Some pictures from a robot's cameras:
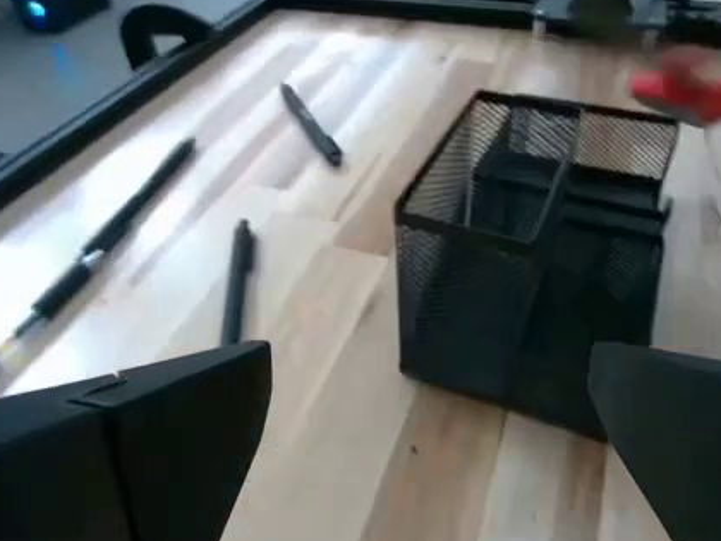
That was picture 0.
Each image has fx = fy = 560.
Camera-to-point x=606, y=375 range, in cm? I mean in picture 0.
about 10.2cm
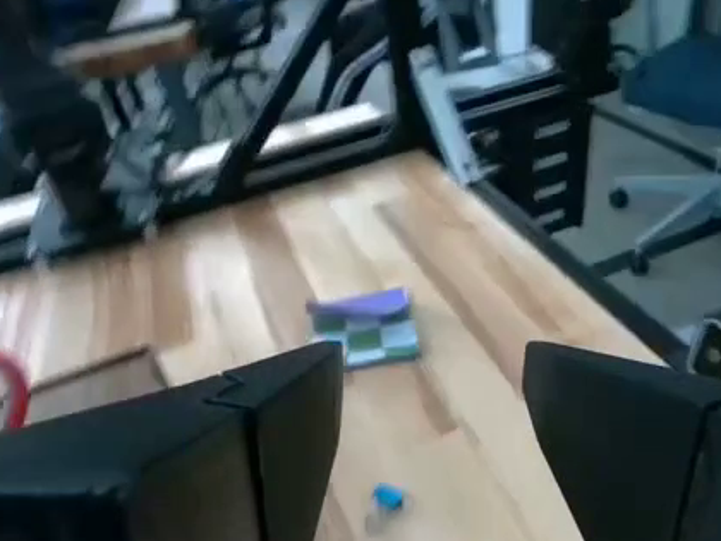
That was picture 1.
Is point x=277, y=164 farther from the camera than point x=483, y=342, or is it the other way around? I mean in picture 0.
point x=277, y=164
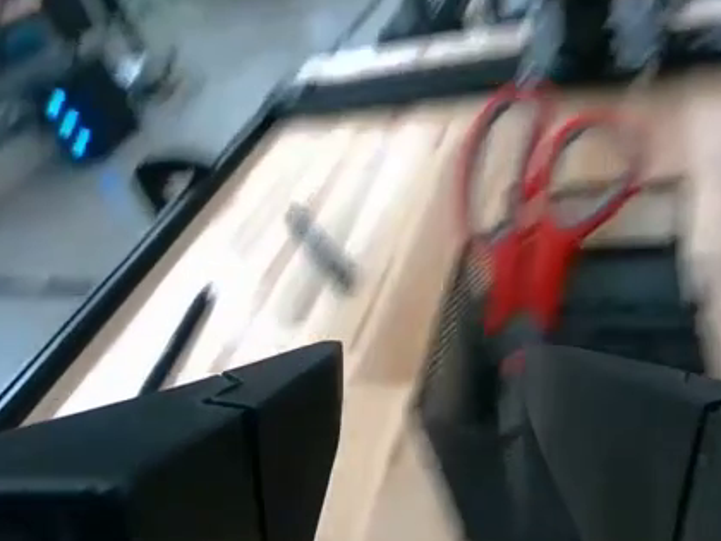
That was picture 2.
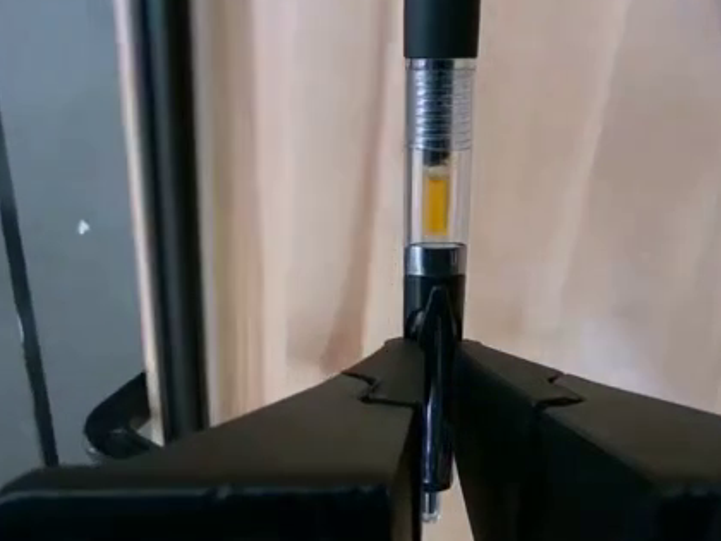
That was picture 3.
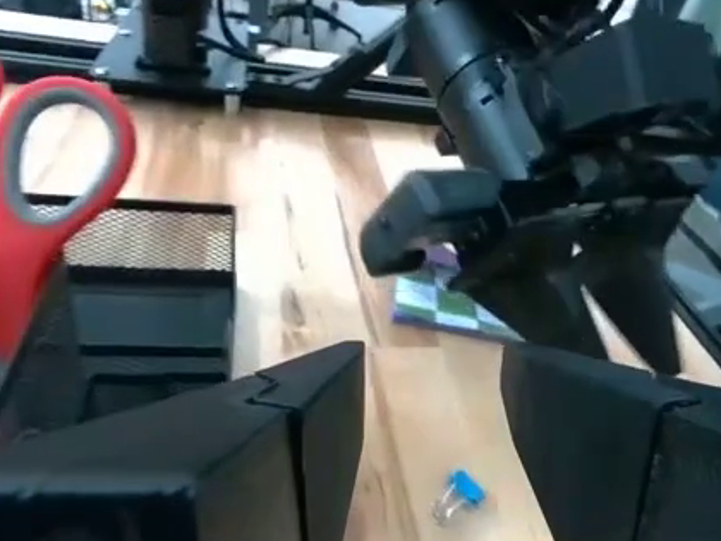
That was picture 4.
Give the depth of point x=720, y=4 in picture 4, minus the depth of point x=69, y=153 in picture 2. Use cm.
-94.2cm
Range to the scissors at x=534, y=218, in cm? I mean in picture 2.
about 22.5cm
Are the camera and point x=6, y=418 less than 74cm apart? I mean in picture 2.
yes
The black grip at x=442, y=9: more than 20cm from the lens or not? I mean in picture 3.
no
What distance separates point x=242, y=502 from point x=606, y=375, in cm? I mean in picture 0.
about 17.5cm
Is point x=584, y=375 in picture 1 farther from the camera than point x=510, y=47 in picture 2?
no
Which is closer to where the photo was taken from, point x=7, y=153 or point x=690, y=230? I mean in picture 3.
point x=690, y=230
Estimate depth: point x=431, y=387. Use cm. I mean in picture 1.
about 35.8cm
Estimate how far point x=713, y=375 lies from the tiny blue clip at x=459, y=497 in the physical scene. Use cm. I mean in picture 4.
about 19.5cm
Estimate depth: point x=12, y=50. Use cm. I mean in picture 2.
about 312.9cm
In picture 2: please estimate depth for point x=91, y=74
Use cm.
about 317.1cm
